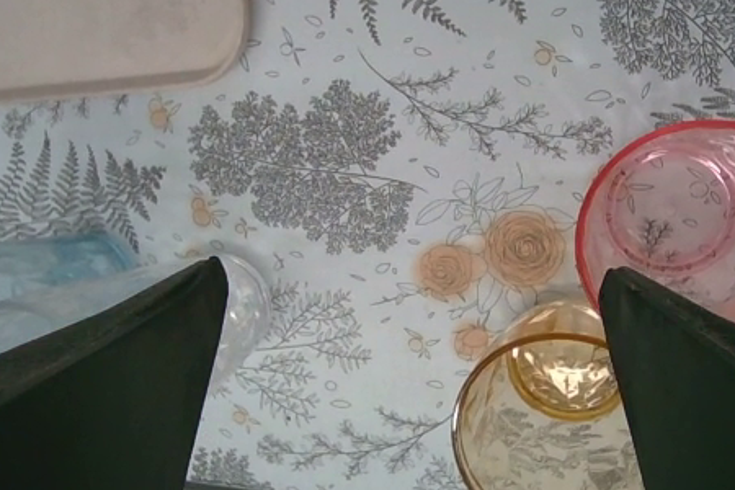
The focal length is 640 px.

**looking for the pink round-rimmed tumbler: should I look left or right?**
right

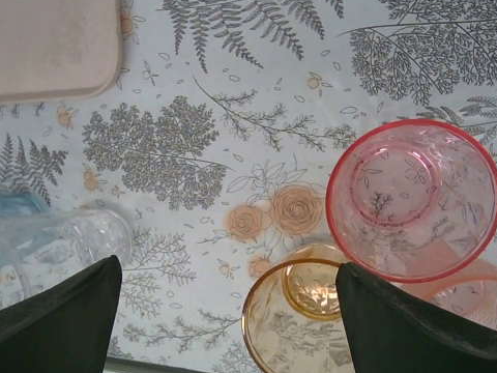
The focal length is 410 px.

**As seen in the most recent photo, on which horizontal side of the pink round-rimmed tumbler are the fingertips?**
left

